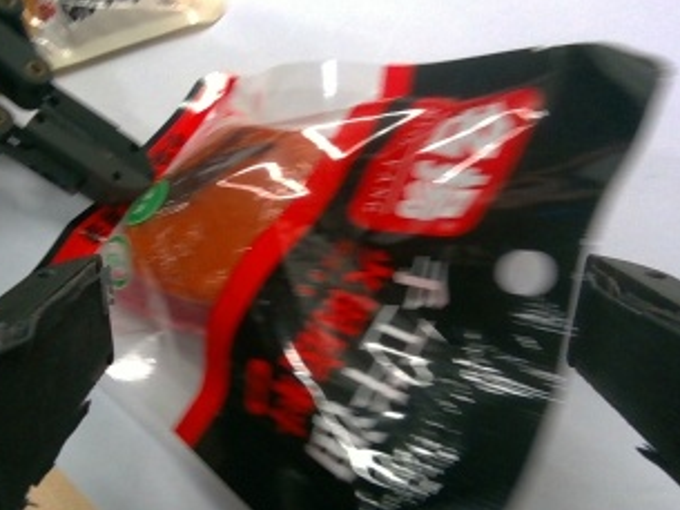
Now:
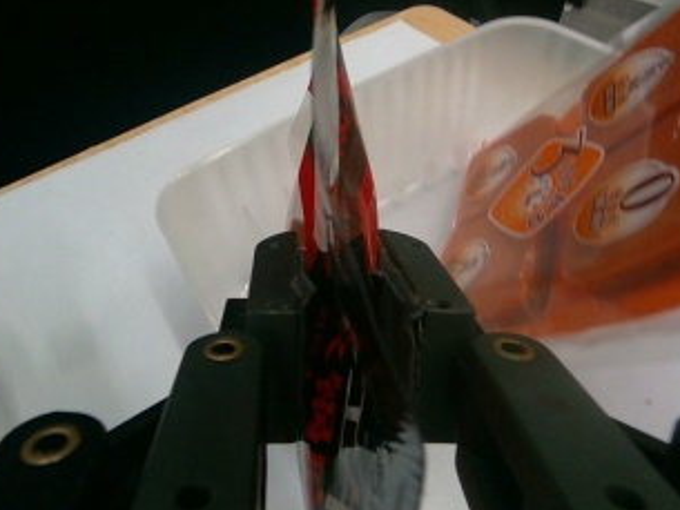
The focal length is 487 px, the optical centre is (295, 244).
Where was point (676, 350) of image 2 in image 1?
out of view
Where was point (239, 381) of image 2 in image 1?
on the gripper
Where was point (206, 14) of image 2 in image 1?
out of view
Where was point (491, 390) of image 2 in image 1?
on the gripper
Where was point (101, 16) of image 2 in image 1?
out of view
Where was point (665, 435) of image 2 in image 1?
out of view
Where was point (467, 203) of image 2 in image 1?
out of view
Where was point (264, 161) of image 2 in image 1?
out of view
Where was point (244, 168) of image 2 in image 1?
out of view
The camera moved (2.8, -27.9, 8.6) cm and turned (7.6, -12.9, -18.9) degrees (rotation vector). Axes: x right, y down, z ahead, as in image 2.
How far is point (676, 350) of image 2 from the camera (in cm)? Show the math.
In image 1: out of view, so can't triangulate
Estimated depth ≈ 23.3 cm
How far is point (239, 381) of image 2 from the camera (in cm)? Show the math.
In image 1: it moves with the camera, so can't triangulate
Estimated depth ≈ 6.4 cm
